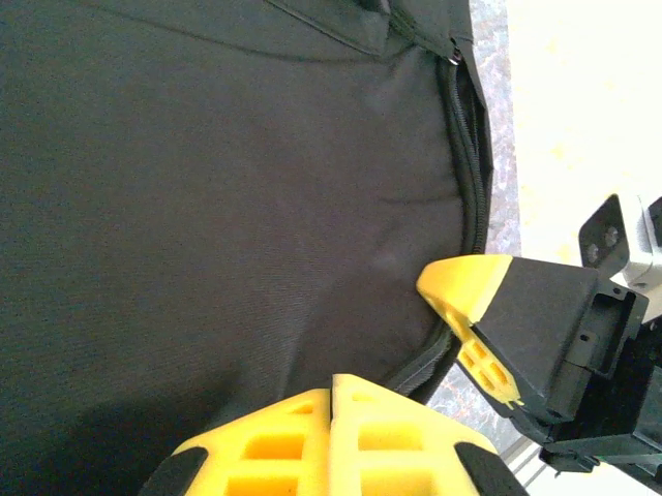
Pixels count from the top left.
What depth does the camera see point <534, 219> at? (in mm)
579

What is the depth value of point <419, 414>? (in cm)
7.3

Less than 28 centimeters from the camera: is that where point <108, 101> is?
Yes.

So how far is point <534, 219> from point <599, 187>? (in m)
0.089

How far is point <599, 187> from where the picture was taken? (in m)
0.516

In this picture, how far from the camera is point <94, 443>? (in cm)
11.3

